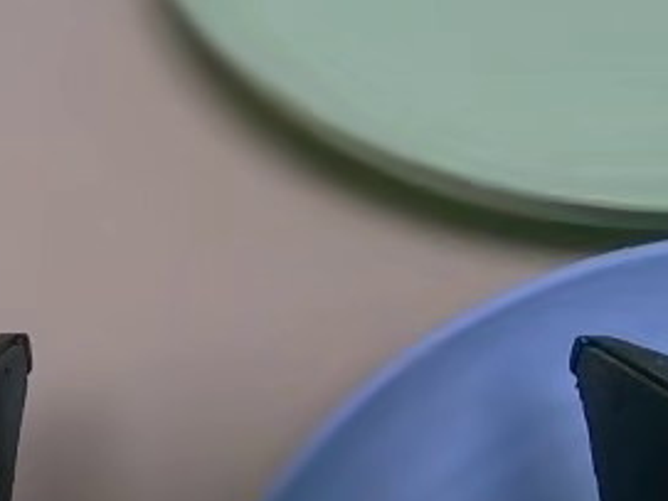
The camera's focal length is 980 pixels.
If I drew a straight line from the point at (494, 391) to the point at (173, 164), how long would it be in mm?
81 mm
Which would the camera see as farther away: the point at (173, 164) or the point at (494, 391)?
My answer is the point at (173, 164).
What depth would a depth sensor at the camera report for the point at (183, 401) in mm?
I'd estimate 169 mm.
